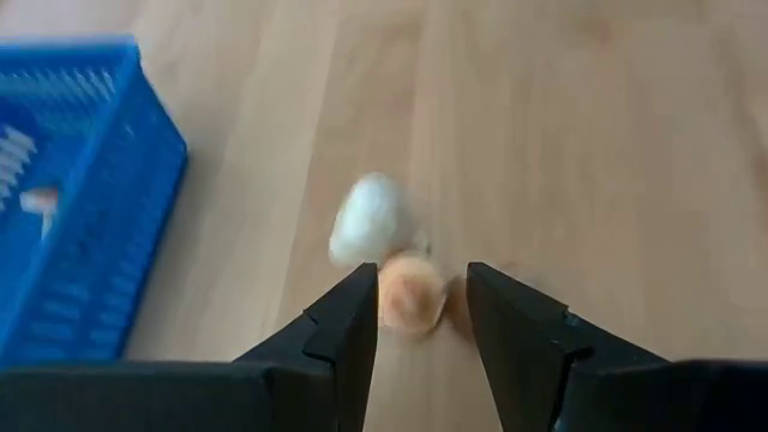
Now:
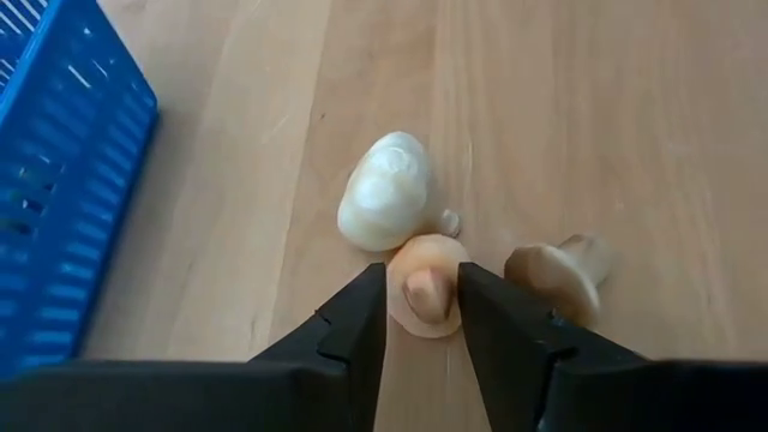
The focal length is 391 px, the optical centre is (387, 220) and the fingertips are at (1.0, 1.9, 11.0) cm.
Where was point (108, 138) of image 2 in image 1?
[150, 179]
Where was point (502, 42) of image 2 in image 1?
[469, 99]
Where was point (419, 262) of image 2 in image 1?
[396, 274]
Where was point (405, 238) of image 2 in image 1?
[381, 258]
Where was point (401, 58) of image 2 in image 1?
[386, 111]
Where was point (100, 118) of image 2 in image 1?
[145, 165]
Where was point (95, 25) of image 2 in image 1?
[144, 95]
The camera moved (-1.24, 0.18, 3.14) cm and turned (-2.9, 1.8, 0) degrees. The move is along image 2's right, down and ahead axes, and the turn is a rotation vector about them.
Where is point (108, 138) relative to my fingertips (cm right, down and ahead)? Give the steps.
In image 1: (150, 179)
Lens distortion: small
Corrected for the turn = (150, 179) rotated by (2.9, -1.8, 0) degrees = (131, 158)
Disparity in x = 131 - 108 = 23 px
Pixels from centre = 131 - 387 = -256 px
Depth = (focal length · move right - pixels from centre · move ahead) / disparity = (391 · (-1.24) - (-256) · 3.14) / 23 = (-484.84 - (-803.84)) / 23 = 319 / 23 = 13.9 cm
Right of the camera ≈ -10.1 cm
Down from the camera ≈ -2.9 cm
Offset = (right, down, depth) - fingertips = (-10.1, -2.9, 13.9) - (1.0, 1.9, 11.0) = (-11.1, -4.8, 2.9) cm
Between the fingers? no
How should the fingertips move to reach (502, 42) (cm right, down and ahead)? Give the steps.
In image 1: (469, 99)
Lens distortion: small
Corrected for the turn = (469, 99) rotated by (2.9, -1.8, 0) degrees = (458, 78)
Disparity in x = 458 - 502 = -44 px
Pixels from centre = 458 - 387 = 71 px
Depth = (focal length · move right - pixels from centre · move ahead) / disparity = (391 · (-1.24) - 71 · 3.14) / (-44) = (-484.84 - 222.94) / (-44) = -707.78 / (-44) = 16.1 cm
Right of the camera = (x - centre x) · depth / focal length = (502 - 387) · 16.1 / 391 = 4.7 cm
Down from the camera = (y - centre y) · depth / focal length = (42 - 220) · 16.1 / 391 = -7.3 cm
Offset = (right, down, depth) - fingertips = (4.7, -7.3, 16.1) - (1.0, 1.9, 11.0) = (3.7, -9.2, 5.1) cm
Between the fingers? no
